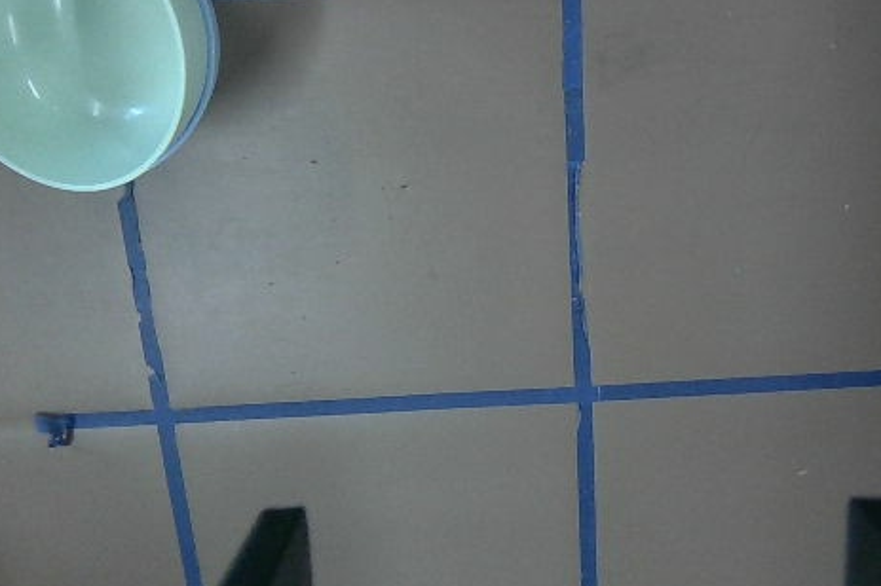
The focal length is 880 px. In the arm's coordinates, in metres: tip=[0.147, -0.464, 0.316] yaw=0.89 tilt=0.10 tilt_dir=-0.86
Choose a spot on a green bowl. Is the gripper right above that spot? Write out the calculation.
Green bowl: at (71, 42)
Where the gripper would land: (539, 189)
Gap right in the picture ≈ -0.236 m
Gap up in the picture ≈ 0.084 m
Picture right, in the arm's axes = (cos(yaw), sin(yaw)) = (cos(0.89), sin(0.89)) = (0.629, 0.777)
Picture up, in the arm's axes = (-sin(yaw), cos(yaw)) = (-0.777, 0.629)
Move = gap right × picture right + gap up × picture up = -0.236 × (0.629, 0.777) + 0.084 × (-0.777, 0.629) = (-0.214, -0.131) m
Target = tip + move = (0.147, -0.464) + (-0.214, -0.131) = (-0.067, -0.595) m
Length of the move = √((-0.214)² + (-0.131)²) = 0.251 m
Lined up (within 0.02 m)? 0.251 ≥ 0.02, so no
